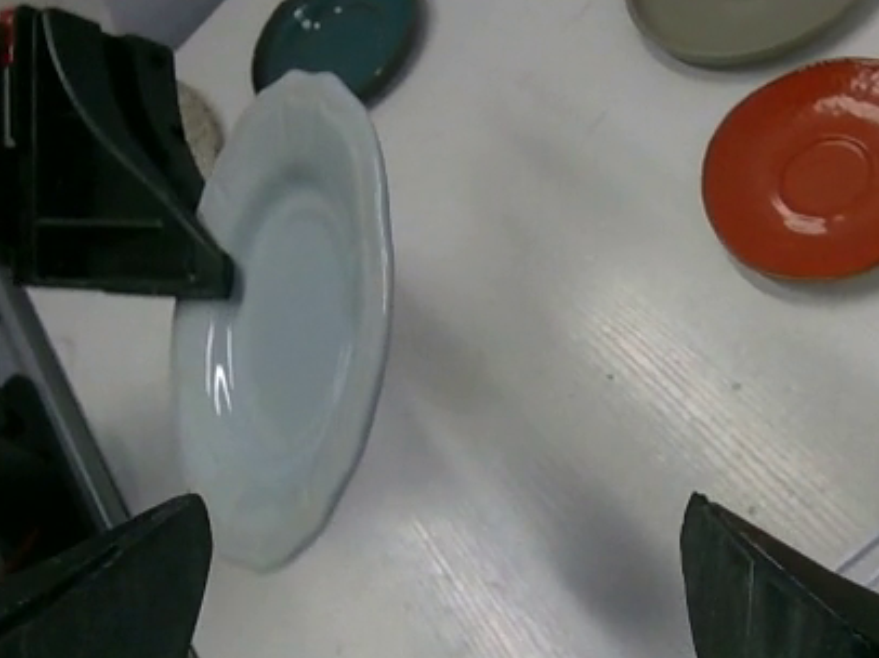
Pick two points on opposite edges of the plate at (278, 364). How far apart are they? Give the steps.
Real size ≈ 14.2 cm
Edge pixels: (251, 567), (312, 77)
Apparent size = √((312 - 251)² + (567 - 77)²) = 494 px
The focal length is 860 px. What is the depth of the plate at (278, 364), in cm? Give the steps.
Depth = focal length × real size / apparent size = 860 × 14.2 / 494 = 24.7 cm
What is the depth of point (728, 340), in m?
0.417
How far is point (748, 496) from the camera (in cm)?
38.9
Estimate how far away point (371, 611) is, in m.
0.454
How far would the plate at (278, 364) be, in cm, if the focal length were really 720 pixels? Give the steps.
Depth = focal length × real size / apparent size = 720 × 14.2 / 494 = 20.7 cm
